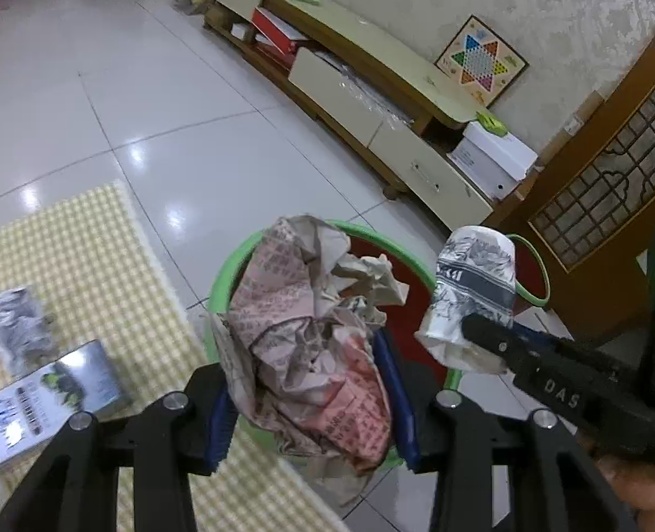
Q1. The bin located at <230, 276> vs the surface at <375, 44>: is the first one nearer the camera? Answer in JSON.
A1. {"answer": true}

Q2. How far is the surface at <222, 62> from where the picture was taken? Answer in meters. Round it. Answer in JSON.
A2. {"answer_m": 1.30}

Q3. What's the length of the vector from the bin located at <230, 276> to the surface at <300, 430>? Answer in meters. Round it. Answer in JSON.
A3. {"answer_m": 0.18}

Q4. How far does the surface at <375, 44> sit from the surface at <486, 103>? Answer in meters. Round it. Answer in JSON.
A4. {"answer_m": 0.49}

